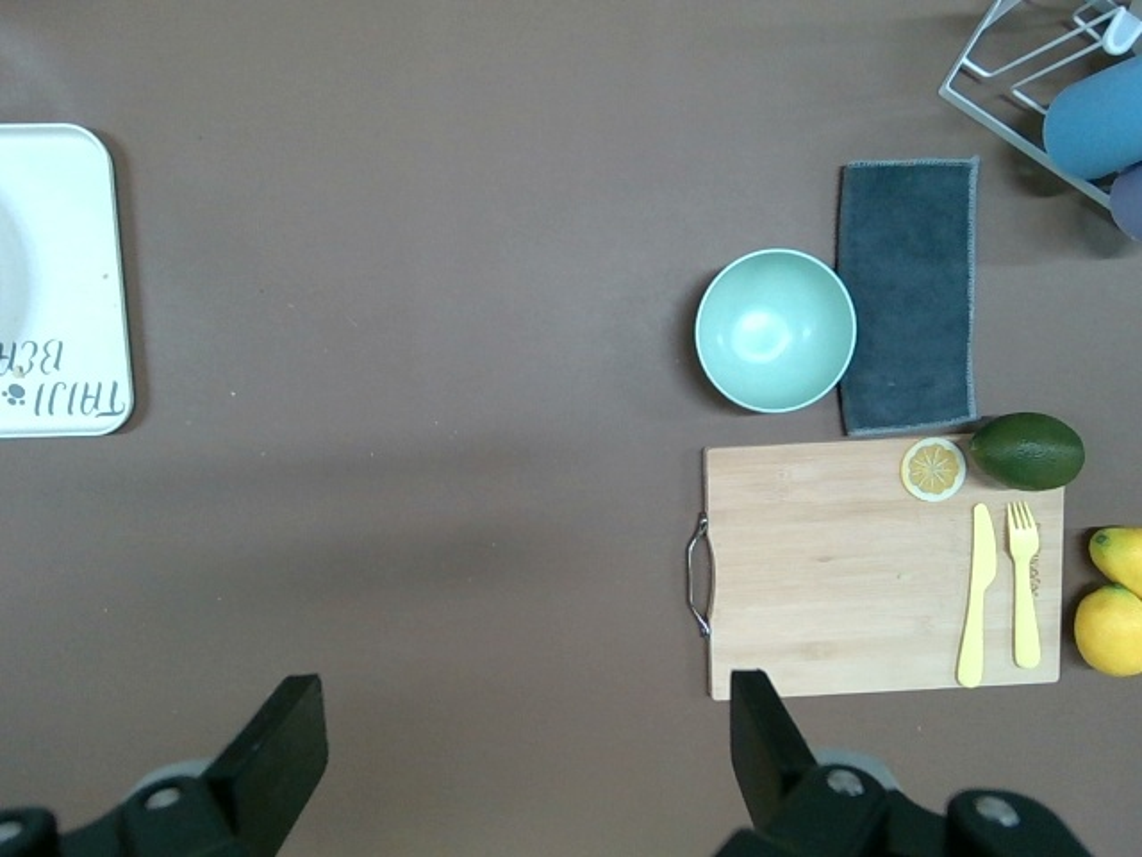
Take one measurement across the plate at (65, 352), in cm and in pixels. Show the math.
Real size ≈ 26.7 cm
Edge pixels: (66, 125), (66, 434)
Size in the image = 434 - 125 = 309 px
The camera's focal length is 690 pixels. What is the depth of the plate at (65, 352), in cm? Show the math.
Depth = focal length · real size / size in the image = 690 · 26.7 / 309 = 59.6 cm
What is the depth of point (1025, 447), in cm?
55.7
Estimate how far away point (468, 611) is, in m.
0.635
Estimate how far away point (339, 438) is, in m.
0.618
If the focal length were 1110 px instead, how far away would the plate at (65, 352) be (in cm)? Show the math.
Depth = focal length · real size / size in the image = 1110 · 26.7 / 309 = 95.9 cm
